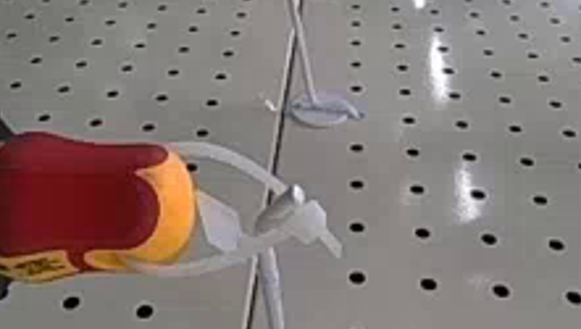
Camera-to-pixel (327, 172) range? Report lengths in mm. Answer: approximately 282mm
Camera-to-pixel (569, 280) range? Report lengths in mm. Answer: approximately 236mm
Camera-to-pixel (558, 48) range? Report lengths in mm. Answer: approximately 398mm
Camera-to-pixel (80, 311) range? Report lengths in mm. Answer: approximately 209mm
